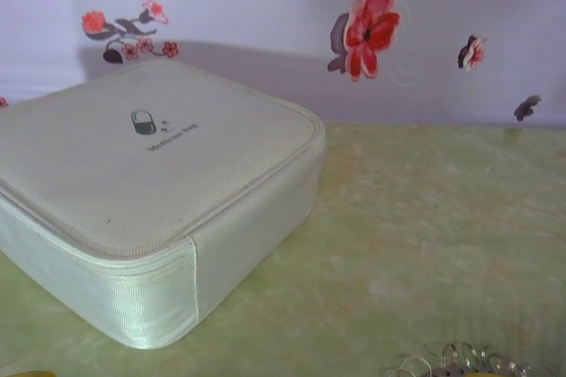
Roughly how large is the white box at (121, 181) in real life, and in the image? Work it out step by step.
Real size ≈ 25.7 cm
Edges: (28, 274), (224, 79)
Size in the image = sqrt((224 - 28)^2 + (274 - 79)^2) = 276 px
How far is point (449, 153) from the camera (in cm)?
53.0
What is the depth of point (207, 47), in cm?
51.3
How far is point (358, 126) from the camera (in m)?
0.568
